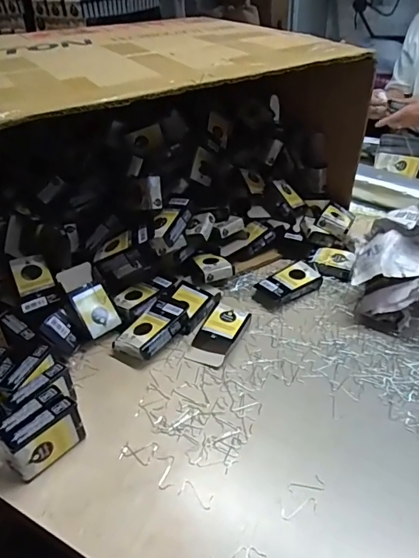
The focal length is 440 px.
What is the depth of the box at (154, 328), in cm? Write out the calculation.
Edges: (127, 355), (182, 303)
Actual size ≈ 10.5 cm
Size in the image = √((182 − 127)² + (355 − 303)²) = 76 px
Depth = focal length × actual size / size in the image = 440 × 10.5 / 76 = 60.8 cm
